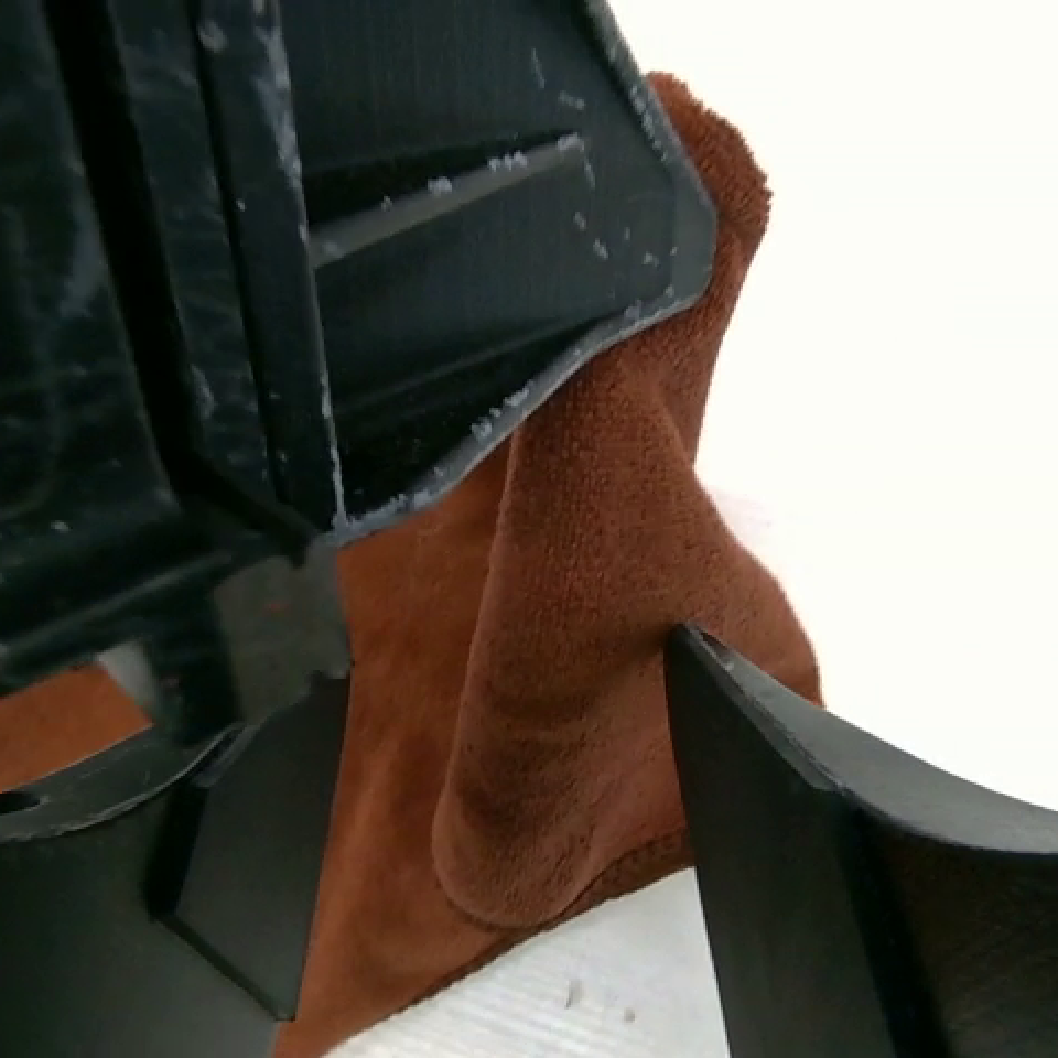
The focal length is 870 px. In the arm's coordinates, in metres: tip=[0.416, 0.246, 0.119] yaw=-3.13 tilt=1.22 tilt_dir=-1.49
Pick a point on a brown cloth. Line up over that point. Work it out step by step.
Brown cloth: pixel (508, 803)
Going straight down, the gripper lands at: (505, 647)
Offset right in the picture ~ -0.003 m
Offset up in the picture ~ -0.025 m
Picture right, in the arm's axes = (cos(yaw), sin(yaw)) = (cos(-3.13), sin(-3.13)) = (-1.000, -0.012)
Picture up, in the arm's axes = (-sin(yaw), cos(yaw)) = (0.012, -1.000)
Move = offset right * picture right + offset up * picture up = -0.003 * (-1.000, -0.012) + (-0.025) * (0.012, -1.000) = (0.003, 0.025) m
New position = tip + move = (0.416, 0.246) + (0.003, 0.025) = (0.419, 0.271) m
Length of the move = sqrt(0.003**2 + 0.025**2) = 0.025 m
Lined up before moving (within 0.02 m)? 0.025 >= 0.02, so no
